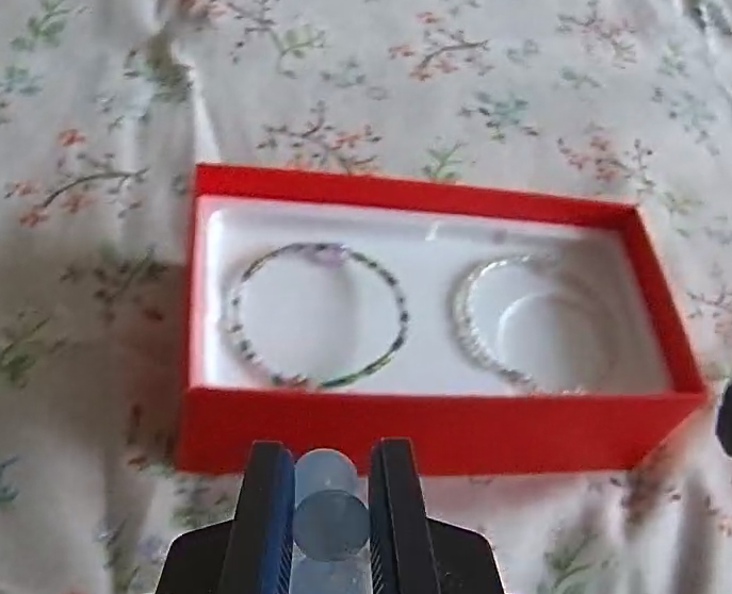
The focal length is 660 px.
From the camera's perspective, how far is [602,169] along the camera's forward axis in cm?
39.5

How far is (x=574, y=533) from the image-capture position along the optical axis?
0.908 feet

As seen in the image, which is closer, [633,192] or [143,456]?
[143,456]

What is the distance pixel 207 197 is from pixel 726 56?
388 mm

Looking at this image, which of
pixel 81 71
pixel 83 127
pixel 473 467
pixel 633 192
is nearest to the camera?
pixel 473 467

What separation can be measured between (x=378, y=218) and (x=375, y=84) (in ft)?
0.423

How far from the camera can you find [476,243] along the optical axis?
30.4cm

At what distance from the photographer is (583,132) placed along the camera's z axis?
405mm

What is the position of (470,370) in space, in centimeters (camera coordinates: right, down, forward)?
(3.7, 2.6, 27.2)

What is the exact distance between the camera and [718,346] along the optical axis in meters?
0.345

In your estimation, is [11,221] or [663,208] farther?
[663,208]

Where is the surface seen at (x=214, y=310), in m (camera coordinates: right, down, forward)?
(-0.050, 0.005, 0.257)

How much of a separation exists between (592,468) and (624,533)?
2.9 centimetres

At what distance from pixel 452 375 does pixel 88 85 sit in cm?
22.2

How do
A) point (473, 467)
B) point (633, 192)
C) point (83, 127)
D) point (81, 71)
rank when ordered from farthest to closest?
point (633, 192) → point (81, 71) → point (83, 127) → point (473, 467)

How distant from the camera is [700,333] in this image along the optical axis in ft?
1.145

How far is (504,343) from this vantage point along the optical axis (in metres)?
0.284

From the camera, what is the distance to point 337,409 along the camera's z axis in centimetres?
23.1

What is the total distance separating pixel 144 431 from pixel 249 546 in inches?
7.36

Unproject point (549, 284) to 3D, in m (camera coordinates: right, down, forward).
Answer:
(0.073, -0.004, 0.304)

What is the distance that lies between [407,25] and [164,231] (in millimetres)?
194

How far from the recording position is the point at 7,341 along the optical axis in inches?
10.44

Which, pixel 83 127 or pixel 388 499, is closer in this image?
pixel 388 499
